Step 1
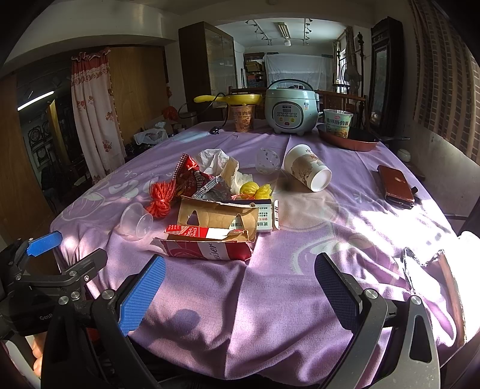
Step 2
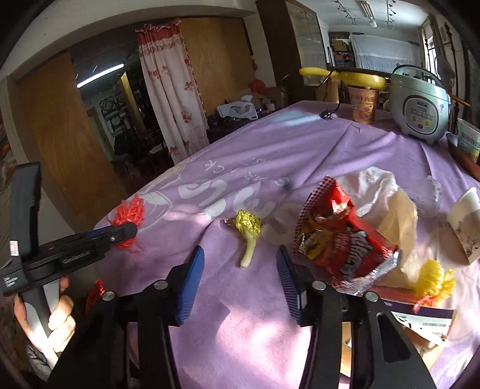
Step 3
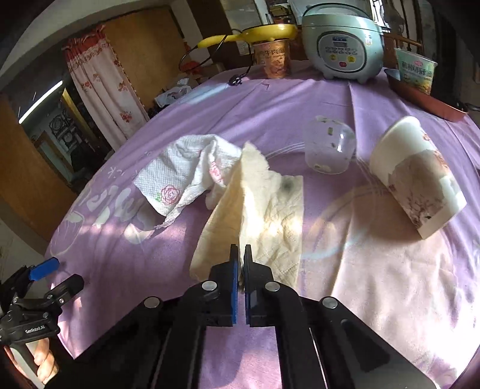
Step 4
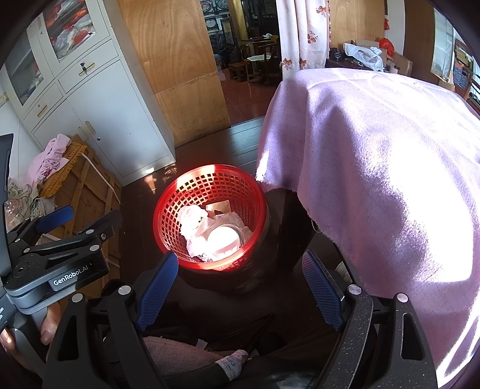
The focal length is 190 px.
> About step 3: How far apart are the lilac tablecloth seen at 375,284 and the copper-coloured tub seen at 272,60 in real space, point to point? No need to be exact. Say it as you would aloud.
fifty-one centimetres
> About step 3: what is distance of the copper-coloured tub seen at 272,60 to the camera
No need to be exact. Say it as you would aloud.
thirty-seven centimetres
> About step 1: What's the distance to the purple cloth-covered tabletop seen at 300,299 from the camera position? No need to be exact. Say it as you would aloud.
sixteen centimetres
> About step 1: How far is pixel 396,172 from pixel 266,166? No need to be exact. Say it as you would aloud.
thirty-four centimetres
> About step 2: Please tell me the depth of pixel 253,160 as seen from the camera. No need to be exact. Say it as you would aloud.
thirty-six centimetres
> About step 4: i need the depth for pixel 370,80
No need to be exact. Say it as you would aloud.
thirteen centimetres
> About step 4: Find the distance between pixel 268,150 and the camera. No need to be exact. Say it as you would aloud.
nineteen centimetres
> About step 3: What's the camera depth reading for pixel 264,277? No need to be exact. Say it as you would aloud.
nine centimetres
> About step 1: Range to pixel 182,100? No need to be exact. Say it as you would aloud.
two hundred thirty-one centimetres
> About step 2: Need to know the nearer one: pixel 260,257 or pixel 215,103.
pixel 260,257
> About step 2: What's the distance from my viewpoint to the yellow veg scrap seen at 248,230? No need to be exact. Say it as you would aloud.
twenty-one centimetres
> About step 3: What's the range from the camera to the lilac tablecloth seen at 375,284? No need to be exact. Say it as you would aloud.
nine centimetres
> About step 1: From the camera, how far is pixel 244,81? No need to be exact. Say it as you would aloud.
four hundred thirty-eight centimetres
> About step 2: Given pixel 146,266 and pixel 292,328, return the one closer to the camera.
pixel 292,328
